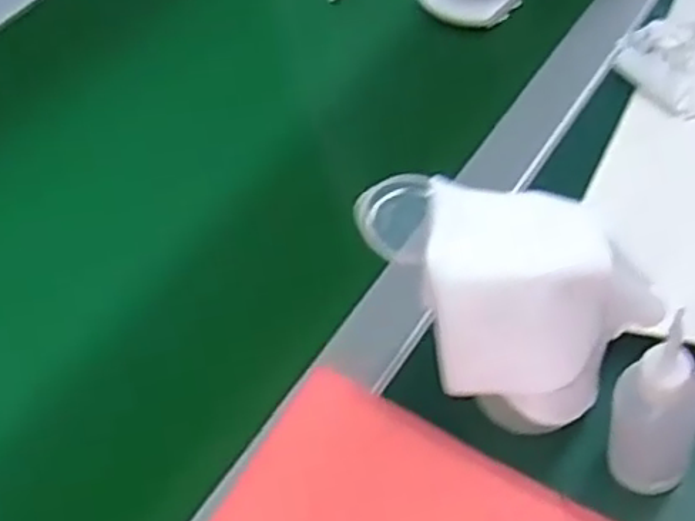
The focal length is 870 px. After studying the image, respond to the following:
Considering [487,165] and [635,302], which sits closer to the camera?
[635,302]

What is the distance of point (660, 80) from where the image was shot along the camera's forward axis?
516mm

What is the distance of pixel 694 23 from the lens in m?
0.543

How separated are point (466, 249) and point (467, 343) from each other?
0.135 ft

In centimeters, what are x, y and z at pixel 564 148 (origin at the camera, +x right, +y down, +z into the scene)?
(13.1, -6.7, 51.0)

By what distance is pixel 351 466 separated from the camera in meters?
0.401

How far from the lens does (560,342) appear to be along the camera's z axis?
347 millimetres

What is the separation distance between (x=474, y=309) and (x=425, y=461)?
0.092m

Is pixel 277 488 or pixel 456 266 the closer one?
pixel 456 266

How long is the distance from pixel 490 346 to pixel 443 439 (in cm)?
7.2

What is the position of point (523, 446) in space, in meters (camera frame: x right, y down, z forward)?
(0.085, 0.089, 0.414)

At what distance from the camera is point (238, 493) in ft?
1.308

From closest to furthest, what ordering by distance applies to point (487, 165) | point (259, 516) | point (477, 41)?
point (259, 516)
point (487, 165)
point (477, 41)

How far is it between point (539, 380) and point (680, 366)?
6.0cm

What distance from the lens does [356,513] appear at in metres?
0.391

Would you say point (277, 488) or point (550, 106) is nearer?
point (277, 488)

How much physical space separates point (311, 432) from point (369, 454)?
0.029 m

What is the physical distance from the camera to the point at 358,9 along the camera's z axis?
0.648 m

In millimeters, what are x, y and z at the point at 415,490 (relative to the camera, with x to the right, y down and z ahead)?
(31, 102, 391)

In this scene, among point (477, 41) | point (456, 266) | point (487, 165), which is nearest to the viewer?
point (456, 266)

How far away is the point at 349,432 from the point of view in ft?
1.342

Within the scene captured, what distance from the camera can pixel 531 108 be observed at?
54.8 centimetres
